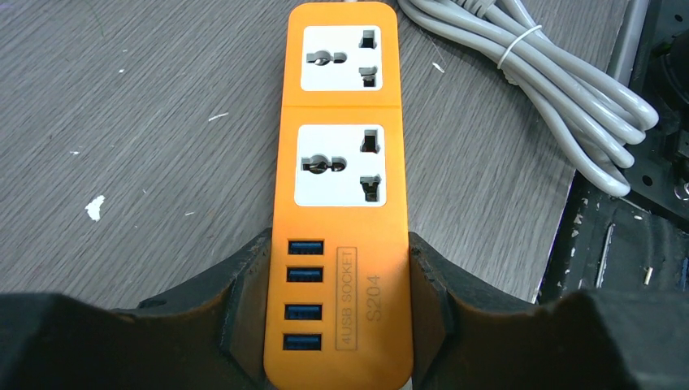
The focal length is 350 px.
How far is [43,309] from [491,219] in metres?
0.174

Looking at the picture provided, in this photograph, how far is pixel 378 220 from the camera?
126 mm

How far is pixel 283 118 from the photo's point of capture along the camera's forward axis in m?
0.140

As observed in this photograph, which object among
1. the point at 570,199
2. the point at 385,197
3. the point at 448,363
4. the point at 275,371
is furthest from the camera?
the point at 570,199

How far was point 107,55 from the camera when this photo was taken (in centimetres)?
16.6

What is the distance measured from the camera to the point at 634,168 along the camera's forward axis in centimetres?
19.0

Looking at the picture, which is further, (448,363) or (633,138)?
(633,138)

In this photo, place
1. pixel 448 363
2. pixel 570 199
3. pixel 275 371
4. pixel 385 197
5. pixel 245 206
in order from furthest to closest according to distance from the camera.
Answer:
pixel 570 199 > pixel 245 206 > pixel 385 197 > pixel 275 371 > pixel 448 363

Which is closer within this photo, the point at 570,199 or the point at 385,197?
the point at 385,197

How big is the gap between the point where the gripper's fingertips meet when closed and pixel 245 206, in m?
0.044

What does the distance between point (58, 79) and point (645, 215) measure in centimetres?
30.4

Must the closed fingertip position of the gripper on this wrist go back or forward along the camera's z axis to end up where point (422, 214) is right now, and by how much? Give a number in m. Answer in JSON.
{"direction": "forward", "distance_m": 0.020}

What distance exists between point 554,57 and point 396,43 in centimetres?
9.3

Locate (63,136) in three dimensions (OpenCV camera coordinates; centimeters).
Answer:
(-12.2, -2.7, 15.0)

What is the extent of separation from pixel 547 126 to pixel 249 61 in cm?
17.0

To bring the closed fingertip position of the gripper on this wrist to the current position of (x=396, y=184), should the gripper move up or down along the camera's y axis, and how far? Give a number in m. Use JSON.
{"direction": "up", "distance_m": 0.023}

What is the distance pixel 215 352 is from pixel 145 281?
3.10 inches

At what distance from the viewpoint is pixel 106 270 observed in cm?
13.7

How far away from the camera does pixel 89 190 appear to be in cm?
14.6

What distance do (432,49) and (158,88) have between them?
0.489 feet

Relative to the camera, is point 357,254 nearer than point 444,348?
No

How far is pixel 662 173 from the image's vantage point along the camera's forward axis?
193mm

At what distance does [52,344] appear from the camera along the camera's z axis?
0.039 m

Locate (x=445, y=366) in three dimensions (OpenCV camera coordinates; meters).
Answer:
(0.024, 0.041, 0.084)

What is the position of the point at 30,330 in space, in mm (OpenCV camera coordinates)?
(-33, 14, 36)

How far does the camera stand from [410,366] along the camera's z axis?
0.355 ft

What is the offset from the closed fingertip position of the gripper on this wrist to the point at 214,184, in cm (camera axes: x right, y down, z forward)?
(-5.5, -2.4, 0.7)
